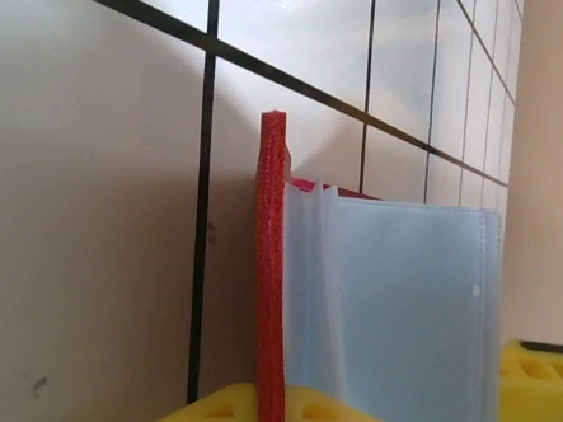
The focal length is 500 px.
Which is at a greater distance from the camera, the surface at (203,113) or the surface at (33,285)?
the surface at (203,113)
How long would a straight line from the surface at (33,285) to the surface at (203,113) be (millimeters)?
55 mm
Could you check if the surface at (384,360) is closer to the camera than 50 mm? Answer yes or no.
no
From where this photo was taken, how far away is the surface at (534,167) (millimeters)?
671 mm
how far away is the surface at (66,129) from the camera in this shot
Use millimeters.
85 mm
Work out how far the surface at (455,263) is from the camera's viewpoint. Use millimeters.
134 mm
